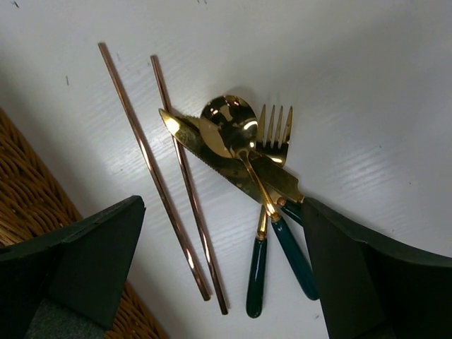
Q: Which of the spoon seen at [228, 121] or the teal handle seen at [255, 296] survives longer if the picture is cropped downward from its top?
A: the teal handle
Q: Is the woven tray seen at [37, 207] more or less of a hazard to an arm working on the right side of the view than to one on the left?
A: less
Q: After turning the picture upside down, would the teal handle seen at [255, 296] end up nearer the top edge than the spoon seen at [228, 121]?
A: yes
